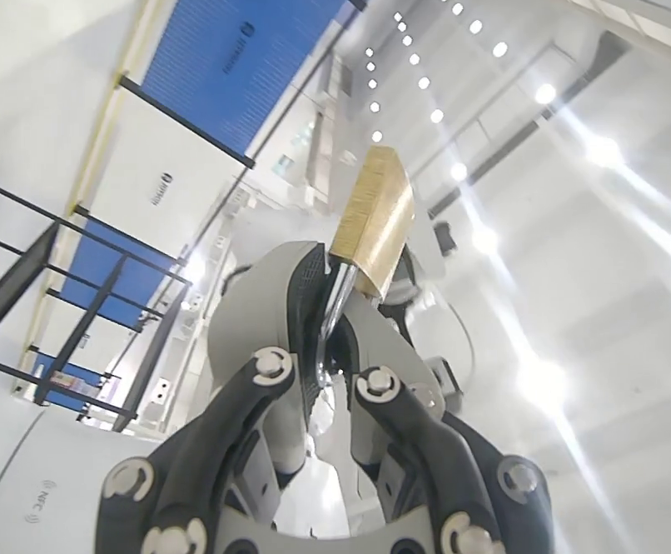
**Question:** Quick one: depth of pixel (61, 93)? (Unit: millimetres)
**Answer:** Approximately 2209mm

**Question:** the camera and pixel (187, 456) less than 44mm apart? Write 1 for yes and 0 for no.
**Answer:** 0

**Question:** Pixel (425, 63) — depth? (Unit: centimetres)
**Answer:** Approximately 780.3cm

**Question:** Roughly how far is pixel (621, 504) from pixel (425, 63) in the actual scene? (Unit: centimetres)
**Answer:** Approximately 771.1cm

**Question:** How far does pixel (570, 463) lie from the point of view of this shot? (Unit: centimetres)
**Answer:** Approximately 448.2cm

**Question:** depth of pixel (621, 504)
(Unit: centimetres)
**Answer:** Approximately 404.3cm

